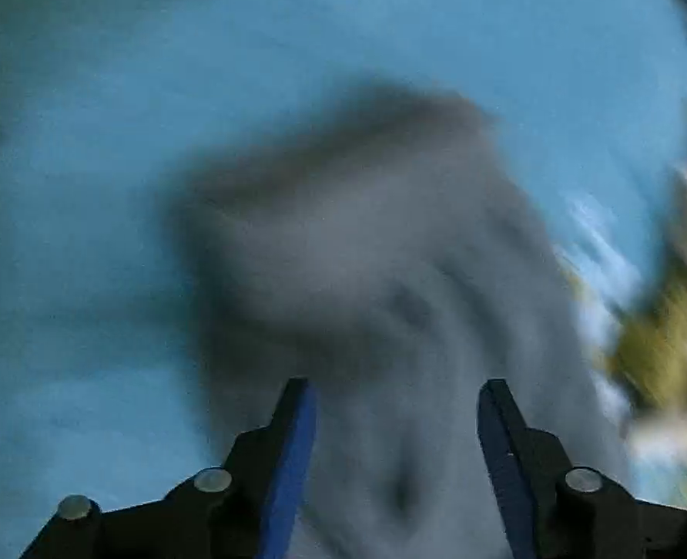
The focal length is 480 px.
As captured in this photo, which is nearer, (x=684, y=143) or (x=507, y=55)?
(x=507, y=55)

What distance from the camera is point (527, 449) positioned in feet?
0.277

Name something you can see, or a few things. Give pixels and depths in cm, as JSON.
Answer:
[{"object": "grey sweatshirt", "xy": [395, 280], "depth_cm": 14.9}]

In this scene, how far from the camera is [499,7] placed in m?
0.153

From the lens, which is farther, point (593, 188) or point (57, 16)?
point (593, 188)

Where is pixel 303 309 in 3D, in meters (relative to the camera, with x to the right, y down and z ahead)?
(-0.012, 0.009, 0.134)

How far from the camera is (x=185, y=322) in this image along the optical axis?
0.392 feet

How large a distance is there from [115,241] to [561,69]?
184mm

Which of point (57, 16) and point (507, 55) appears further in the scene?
point (507, 55)

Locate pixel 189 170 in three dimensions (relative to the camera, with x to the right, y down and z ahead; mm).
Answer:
(-39, -27, 113)

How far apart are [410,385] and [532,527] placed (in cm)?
9.0

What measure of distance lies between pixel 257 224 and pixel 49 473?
0.093 meters

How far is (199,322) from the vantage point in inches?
4.78

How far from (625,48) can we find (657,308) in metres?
0.156

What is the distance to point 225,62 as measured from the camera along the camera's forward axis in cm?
11.2

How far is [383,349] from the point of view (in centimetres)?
15.0

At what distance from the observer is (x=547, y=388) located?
19.0 centimetres

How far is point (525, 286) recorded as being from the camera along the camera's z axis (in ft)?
0.576
